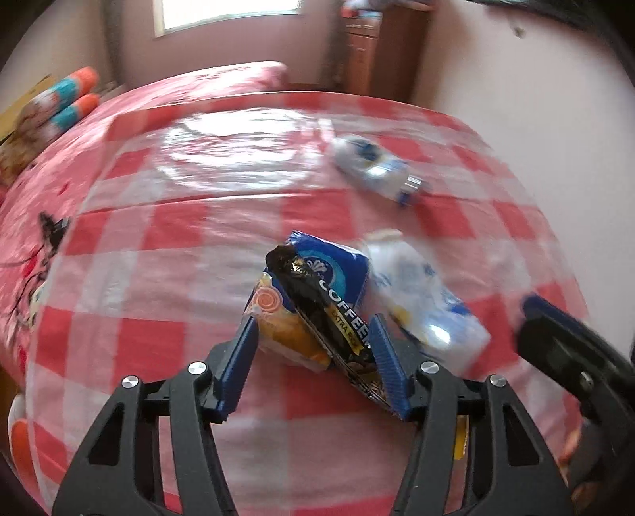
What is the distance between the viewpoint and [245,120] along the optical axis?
0.885 feet

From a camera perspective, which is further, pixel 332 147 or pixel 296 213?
pixel 332 147

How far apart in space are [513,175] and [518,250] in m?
0.179

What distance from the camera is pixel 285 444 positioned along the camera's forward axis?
0.317 ft

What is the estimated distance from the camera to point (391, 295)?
11.7 centimetres

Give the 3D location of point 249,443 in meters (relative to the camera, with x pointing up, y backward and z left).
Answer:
(-0.094, -0.095, 0.033)

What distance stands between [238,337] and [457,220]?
7.92 inches

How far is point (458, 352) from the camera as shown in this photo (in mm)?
104

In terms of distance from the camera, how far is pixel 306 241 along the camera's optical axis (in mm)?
131

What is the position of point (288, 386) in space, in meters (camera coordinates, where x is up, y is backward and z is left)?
(-0.067, -0.115, 0.013)

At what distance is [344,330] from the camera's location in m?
0.111

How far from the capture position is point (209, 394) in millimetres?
65

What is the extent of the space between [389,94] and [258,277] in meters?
1.524

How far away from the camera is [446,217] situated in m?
0.193

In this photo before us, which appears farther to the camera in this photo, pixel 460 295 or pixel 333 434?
pixel 460 295

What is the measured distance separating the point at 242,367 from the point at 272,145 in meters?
0.220

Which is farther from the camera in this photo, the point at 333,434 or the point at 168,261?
the point at 168,261

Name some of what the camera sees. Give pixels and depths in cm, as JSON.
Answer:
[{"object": "orange-yellow plastic snack packet", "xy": [278, 326], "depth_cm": 11.6}, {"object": "black glossy foil coffee sachet", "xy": [322, 302], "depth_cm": 11.4}, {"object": "bench", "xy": [159, 278], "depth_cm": 14.4}]
